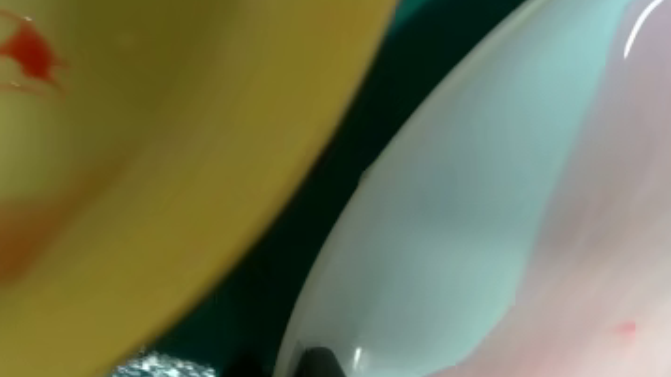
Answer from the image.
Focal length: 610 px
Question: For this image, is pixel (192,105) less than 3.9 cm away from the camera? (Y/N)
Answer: N

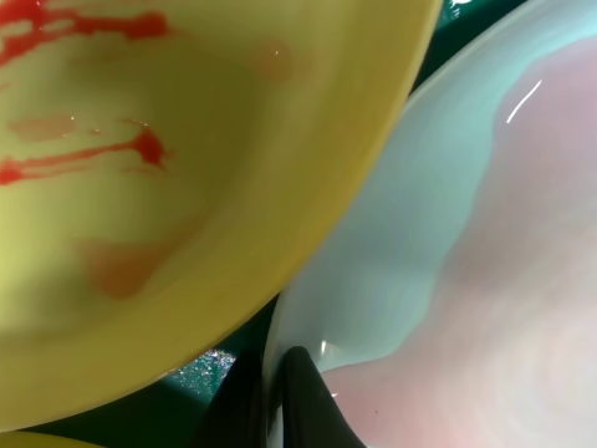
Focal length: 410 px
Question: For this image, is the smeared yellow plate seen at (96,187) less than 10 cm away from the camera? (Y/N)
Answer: Y

